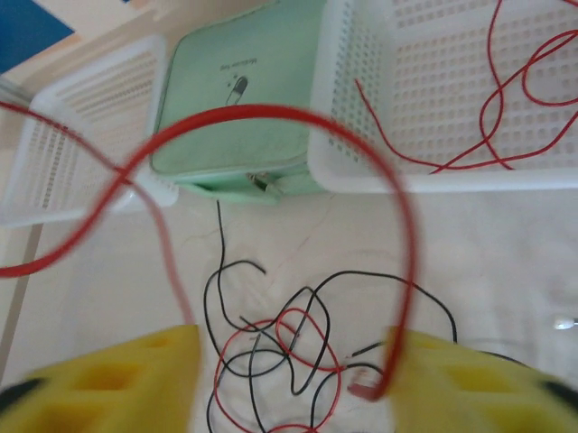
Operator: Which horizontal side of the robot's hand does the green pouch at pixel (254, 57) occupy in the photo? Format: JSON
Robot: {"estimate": "left"}
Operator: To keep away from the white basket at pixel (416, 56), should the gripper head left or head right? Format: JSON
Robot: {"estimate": "left"}
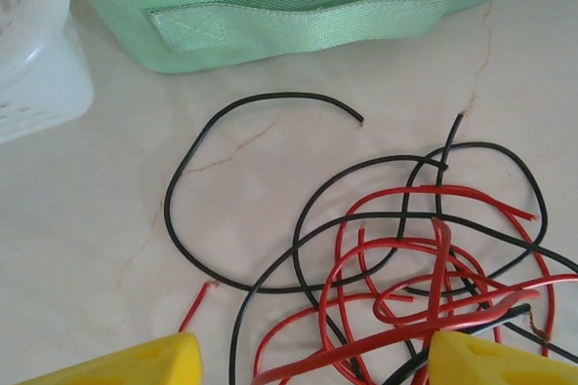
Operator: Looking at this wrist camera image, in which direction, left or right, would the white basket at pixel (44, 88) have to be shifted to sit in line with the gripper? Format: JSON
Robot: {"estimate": "right"}
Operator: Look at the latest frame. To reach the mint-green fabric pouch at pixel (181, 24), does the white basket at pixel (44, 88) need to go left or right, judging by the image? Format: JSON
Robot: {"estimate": "right"}
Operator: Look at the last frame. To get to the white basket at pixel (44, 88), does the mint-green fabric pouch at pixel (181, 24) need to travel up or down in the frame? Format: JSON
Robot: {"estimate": "down"}
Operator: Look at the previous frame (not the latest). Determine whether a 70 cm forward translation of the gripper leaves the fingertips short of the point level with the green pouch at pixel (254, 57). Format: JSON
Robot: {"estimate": false}
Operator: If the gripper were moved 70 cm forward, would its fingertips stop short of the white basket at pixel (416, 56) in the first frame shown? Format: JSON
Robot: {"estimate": false}
